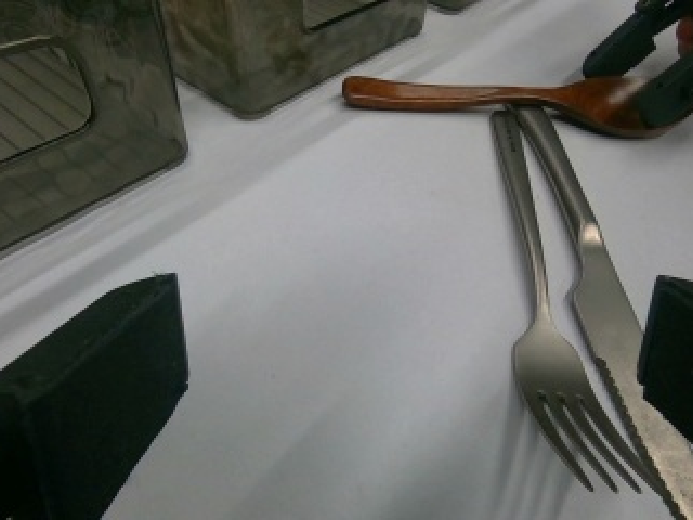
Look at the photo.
- What's the z-distance of the point at column 566, row 193 from the camera?
(1) 31.7 inches (2) 12.5 inches (3) 19.9 inches (4) 7.9 inches
- 4
- What's the camera depth reading for the point at column 111, row 308?
(1) 0.8 inches (2) 2.9 inches (3) 1.5 inches (4) 5.3 inches
- 2
- Give me the range from the camera to the point at column 644, row 131.
(1) 4.2 inches (2) 44.2 inches (3) 9.2 inches (4) 20.2 inches
- 3
- What's the range from the camera to the point at column 514, row 417?
(1) 5.6 inches (2) 26.1 inches (3) 12.0 inches (4) 56.4 inches
- 1
- What's the length of the vector from the point at column 271, row 172 to the point at column 540, row 447?
(1) 8.9 inches (2) 5.8 inches (3) 13.7 inches
- 2
- is the point at column 540, row 447 nearer to camera compared to the point at column 271, row 172
(1) Yes (2) No
- 1
